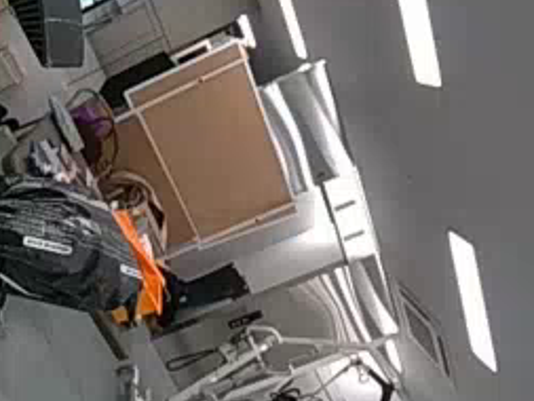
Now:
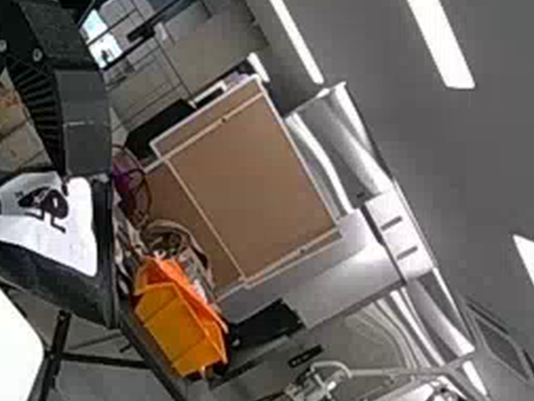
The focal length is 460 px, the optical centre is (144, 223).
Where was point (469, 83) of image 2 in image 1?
[437, 82]
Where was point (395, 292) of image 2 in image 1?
[339, 270]
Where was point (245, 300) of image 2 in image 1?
[197, 260]
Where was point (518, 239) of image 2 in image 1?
[452, 236]
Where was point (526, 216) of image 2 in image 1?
[465, 216]
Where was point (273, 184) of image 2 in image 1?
[239, 152]
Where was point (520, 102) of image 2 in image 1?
[478, 108]
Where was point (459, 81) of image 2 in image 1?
[428, 78]
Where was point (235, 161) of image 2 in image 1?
[206, 123]
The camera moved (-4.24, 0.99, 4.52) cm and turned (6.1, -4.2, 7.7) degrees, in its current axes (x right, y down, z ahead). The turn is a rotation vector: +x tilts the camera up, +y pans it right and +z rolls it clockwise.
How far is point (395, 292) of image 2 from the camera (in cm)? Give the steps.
Match in image 1: (339, 270)
Lens distortion: small
Corrected for the turn = (339, 270) rotated by (-6.1, 4.2, -7.7) degrees = (391, 292)
Parallax in x = 391 - 395 = -4 px, too small to triangulate
Estimated depth ≈ 461.2 cm
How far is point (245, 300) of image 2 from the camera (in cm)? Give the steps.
Match in image 1: (197, 260)
Lens distortion: small
Corrected for the turn = (197, 260) rotated by (-6.1, 4.2, -7.7) degrees = (240, 301)
Parallax in x = 240 - 245 = -5 px, too small to triangulate
Estimated depth ≈ 499.7 cm
